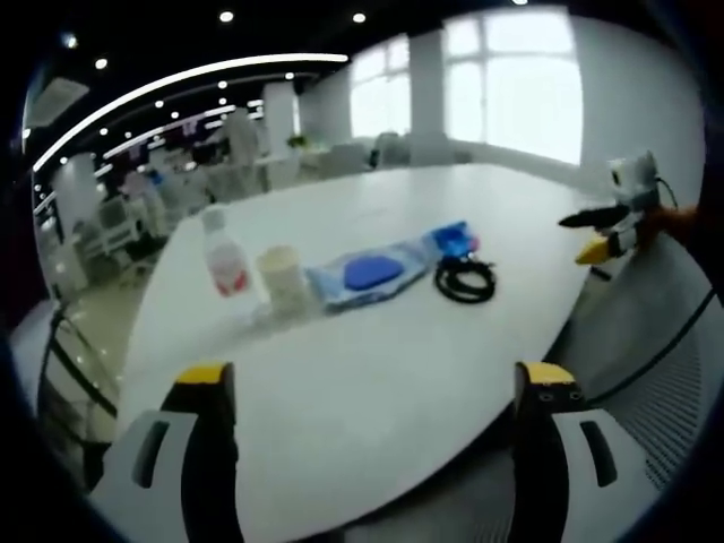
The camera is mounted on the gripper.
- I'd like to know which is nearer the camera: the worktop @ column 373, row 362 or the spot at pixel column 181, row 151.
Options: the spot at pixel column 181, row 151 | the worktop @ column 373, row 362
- the worktop @ column 373, row 362
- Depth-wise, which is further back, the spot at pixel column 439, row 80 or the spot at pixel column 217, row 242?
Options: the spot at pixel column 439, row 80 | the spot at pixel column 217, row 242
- the spot at pixel column 439, row 80
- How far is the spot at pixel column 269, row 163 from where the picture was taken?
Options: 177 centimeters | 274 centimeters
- 274 centimeters
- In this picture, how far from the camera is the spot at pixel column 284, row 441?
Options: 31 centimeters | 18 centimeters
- 18 centimeters
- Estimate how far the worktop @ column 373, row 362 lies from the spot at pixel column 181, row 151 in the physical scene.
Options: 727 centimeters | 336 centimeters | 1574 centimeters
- 336 centimeters
